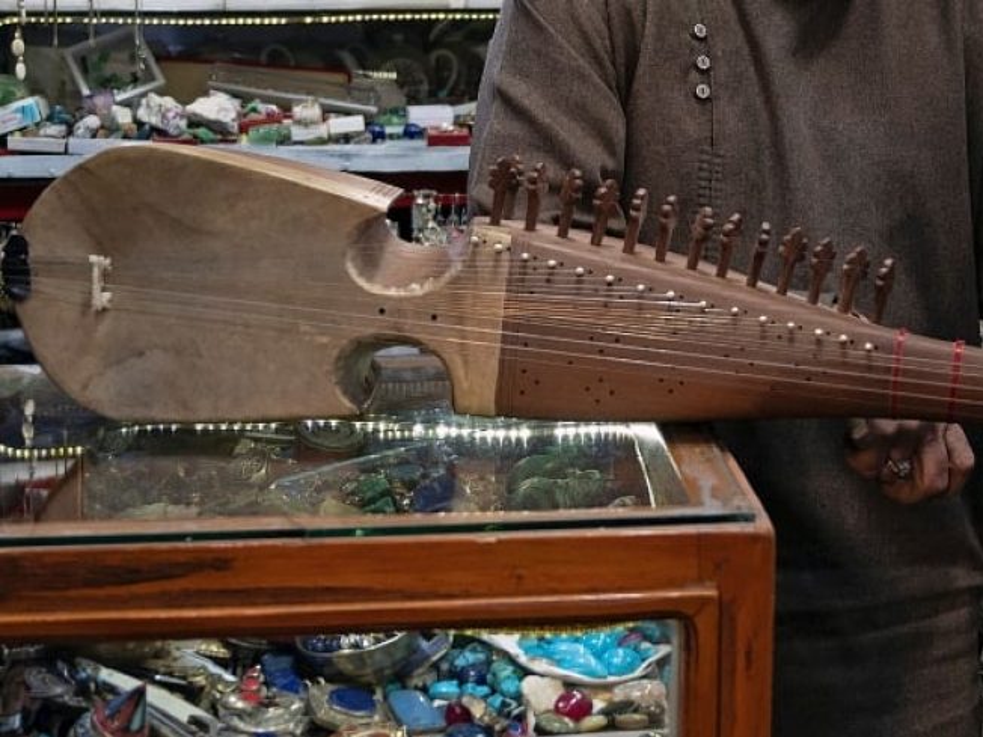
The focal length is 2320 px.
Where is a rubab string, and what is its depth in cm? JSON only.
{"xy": [365, 317], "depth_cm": 156.9}
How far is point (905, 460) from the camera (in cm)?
166.6
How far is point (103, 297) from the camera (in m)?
1.570
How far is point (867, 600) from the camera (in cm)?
188.3
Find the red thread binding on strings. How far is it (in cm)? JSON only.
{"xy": [896, 370], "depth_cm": 159.0}
